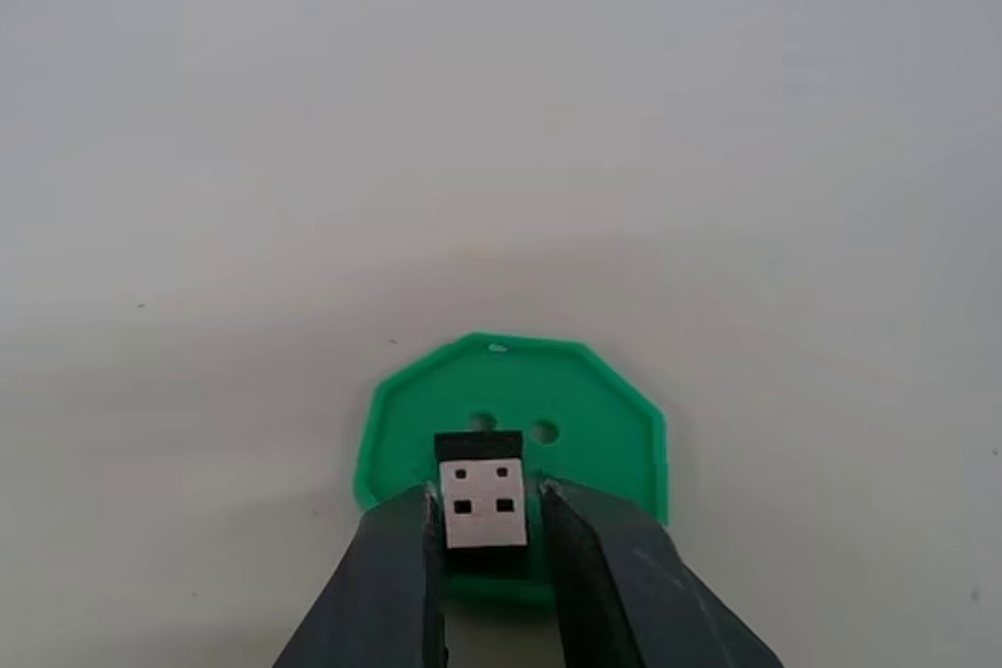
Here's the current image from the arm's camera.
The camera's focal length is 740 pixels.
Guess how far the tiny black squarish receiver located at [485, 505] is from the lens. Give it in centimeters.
10.1 cm
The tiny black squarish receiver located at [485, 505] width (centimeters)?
1.1 cm
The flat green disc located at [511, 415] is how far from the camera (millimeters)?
119 mm
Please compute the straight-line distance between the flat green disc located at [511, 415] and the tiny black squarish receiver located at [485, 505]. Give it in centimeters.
2.3 cm
